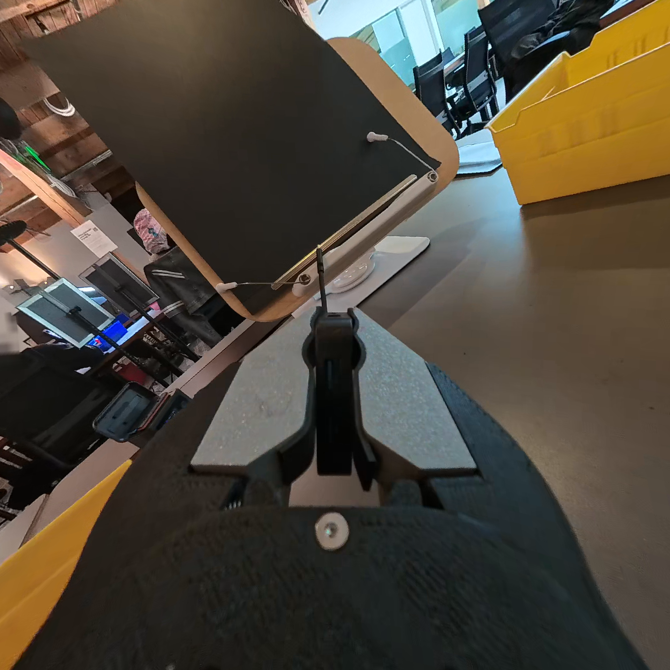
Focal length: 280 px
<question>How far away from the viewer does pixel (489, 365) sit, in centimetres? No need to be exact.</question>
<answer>That's 21 centimetres.</answer>
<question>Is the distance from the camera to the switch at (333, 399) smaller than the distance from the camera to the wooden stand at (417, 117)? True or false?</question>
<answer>True</answer>
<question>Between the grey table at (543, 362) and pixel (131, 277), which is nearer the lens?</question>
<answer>The grey table at (543, 362).</answer>
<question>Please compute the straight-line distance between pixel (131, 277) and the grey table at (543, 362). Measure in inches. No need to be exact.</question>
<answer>I get 72 inches.</answer>
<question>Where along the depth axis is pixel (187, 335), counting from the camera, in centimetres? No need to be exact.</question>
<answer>It's 303 centimetres away.</answer>
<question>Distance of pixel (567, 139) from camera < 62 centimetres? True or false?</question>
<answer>True</answer>
